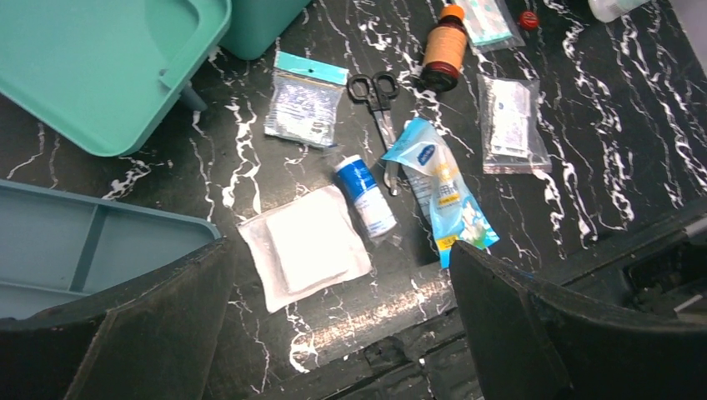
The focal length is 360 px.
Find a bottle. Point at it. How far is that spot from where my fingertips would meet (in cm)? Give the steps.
Where the fingertips would meet: pixel (341, 246), depth ≈ 14.9 cm
Bottle: pixel (445, 49), depth ≈ 40.0 cm
Ahead = object depth - fingertip depth = 40.0 - 14.9 = 25.1 cm
Right of the fingertips ≈ 11.2 cm
Down from the fingertips ≈ -18.9 cm
Distance = √(ahead² + right² + down²) = √(25.1² + 11.2² + (-18.9)²) = 33.4 cm
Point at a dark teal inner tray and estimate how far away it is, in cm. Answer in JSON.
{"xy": [82, 242], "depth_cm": 31.5}
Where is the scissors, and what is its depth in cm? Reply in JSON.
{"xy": [374, 89], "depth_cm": 41.6}
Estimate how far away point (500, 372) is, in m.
0.101
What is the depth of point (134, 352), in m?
0.079
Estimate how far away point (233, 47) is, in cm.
36.6
